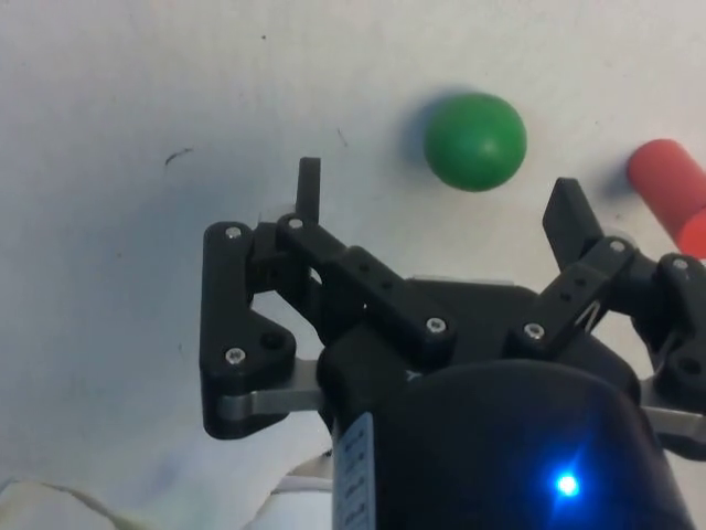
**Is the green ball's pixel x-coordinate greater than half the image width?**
yes

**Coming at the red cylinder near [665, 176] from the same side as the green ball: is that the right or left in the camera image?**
left

